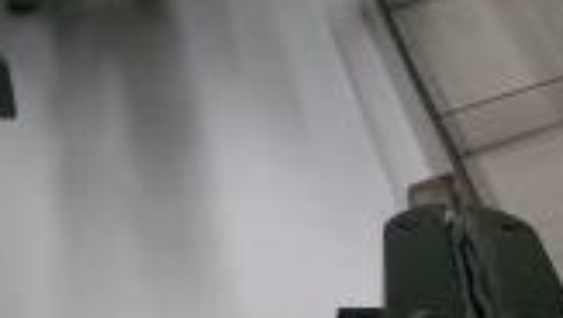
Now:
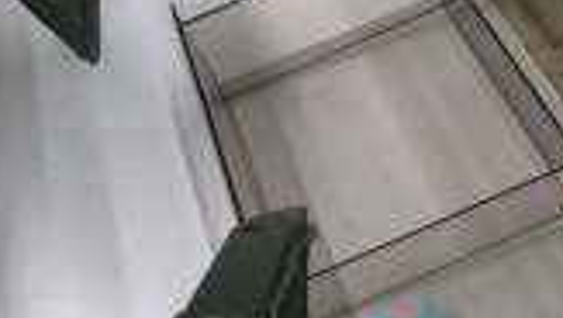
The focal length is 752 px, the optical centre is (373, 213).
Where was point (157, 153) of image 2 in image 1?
[319, 47]
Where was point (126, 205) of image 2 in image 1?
[295, 80]
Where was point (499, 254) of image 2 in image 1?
out of view
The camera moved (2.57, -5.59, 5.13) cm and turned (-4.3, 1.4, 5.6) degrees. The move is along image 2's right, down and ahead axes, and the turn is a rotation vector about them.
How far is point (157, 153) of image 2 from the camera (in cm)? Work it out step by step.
In image 1: (319, 47)
Lens distortion: small
Corrected for the turn = (319, 47) rotated by (4.3, -1.4, -5.6) degrees = (280, -7)
Parallax in y = -7 - 153 = -160 px
Pixels from centre = -7 - 213 = -220 px
Depth = (focal length × move down - pixels from centre × move ahead) / parallax = (752 × (-5.59) - (-220) × 5.13) / (-160) = (-4203.68 - (-1128.6)) / (-160) = -3075.08 / (-160) = 19.2 cm
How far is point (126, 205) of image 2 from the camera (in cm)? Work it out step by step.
In image 1: (295, 80)
Lens distortion: small
Corrected for the turn = (295, 80) rotated by (4.3, -1.4, -5.6) degrees = (259, 30)
Parallax in y = 30 - 205 = -175 px
Pixels from centre = 30 - 213 = -183 px
Depth = (focal length × move down - pixels from centre × move ahead) / parallax = (752 × (-5.59) - (-183) × 5.13) / (-175) = (-4203.68 - (-938.79)) / (-175) = -3264.89 / (-175) = 18.7 cm
